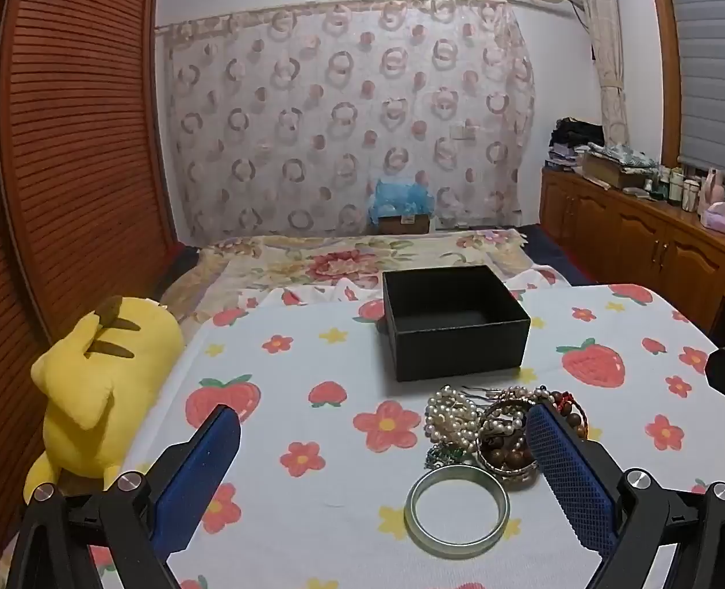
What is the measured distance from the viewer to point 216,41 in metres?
1.63

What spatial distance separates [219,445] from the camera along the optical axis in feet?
0.30

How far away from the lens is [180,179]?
201.8cm

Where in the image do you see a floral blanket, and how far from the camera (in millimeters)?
(361, 260), 1321 millimeters

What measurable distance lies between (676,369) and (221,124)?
232.6 centimetres

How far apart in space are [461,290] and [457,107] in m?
1.93

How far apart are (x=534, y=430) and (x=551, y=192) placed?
2.37m

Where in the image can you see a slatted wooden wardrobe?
[50, 145]

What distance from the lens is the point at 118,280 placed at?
87.8 cm

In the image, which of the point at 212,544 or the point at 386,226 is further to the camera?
the point at 386,226

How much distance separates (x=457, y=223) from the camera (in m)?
2.23

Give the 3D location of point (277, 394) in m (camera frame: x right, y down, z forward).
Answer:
(-0.082, 0.095, 0.323)

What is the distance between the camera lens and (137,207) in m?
1.00

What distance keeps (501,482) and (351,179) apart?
6.840 ft

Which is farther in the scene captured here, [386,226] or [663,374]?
[386,226]

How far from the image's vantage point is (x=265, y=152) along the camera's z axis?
199.4cm

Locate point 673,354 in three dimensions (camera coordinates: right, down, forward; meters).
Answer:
(0.374, 0.069, 0.300)

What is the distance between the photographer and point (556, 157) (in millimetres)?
1937

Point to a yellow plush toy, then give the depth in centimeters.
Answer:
(96, 375), 44.2 centimeters

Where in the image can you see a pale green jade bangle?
[457, 511]

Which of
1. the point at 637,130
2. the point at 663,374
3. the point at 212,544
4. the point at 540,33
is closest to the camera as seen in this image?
the point at 212,544
